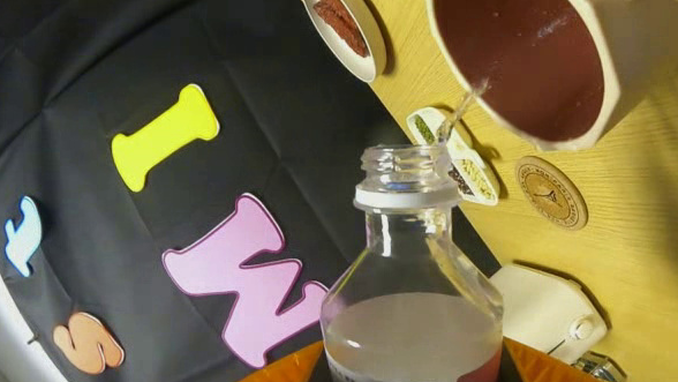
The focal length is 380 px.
### Tell me how far into the scene the small round dish seen at (341, 24) sits, measured from the camera.
The range from the camera to the small round dish seen at (341, 24) is 0.563 m.

### Compared with the round wooden coaster seen at (551, 194), is pixel (347, 314) farther from the camera? Reply YES or NO.
NO

### Straight-line distance, the small round dish seen at (341, 24) to the round wooden coaster seen at (551, 194)?
The real-world distance between the small round dish seen at (341, 24) and the round wooden coaster seen at (551, 194) is approximately 0.442 m.

### Which is nearer in depth, the bottle seen at (413, 326) or pixel (198, 117)?
Of the bottle seen at (413, 326) and pixel (198, 117), the camera is closer to the bottle seen at (413, 326).

### Is pixel (185, 229) more distant from the camera than 2 m? Reply YES or NO.
NO

### Guess how far pixel (642, 305) is from the lens.
The z-distance from the camera to pixel (642, 305) is 0.317 m.

### Estimate the real-world distance between pixel (185, 229) and the bottle seen at (413, 326).
Pixel (185, 229) and the bottle seen at (413, 326) are 0.796 m apart.

